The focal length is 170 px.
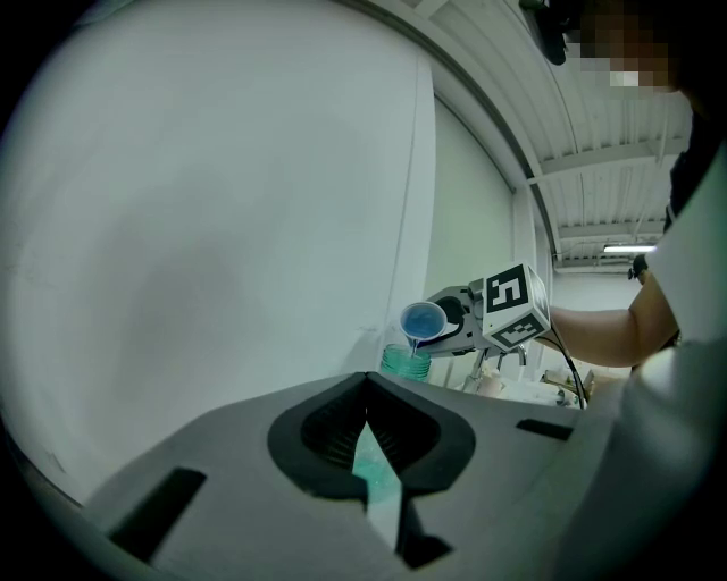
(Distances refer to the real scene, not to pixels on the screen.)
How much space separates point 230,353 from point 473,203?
47.39 inches

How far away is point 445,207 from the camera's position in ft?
2.224

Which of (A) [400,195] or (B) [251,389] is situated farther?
(A) [400,195]

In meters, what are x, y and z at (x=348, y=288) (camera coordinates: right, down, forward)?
(-0.026, -0.001, 0.295)

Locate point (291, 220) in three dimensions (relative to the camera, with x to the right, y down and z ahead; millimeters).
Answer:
(-112, -107, 245)

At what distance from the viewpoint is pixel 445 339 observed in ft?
0.755

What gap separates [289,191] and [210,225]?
0.424 feet

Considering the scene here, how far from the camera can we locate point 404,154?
0.361 m

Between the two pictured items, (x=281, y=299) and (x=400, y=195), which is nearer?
(x=281, y=299)

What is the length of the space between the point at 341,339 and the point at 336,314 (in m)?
0.046

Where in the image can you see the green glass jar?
(406, 362)

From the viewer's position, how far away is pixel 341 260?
0.288 m

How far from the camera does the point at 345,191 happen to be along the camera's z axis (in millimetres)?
288

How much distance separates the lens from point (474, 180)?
0.875 m

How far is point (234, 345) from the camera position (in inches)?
8.17

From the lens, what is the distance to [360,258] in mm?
306

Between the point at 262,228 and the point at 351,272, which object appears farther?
the point at 351,272

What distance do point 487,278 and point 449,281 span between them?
0.530m
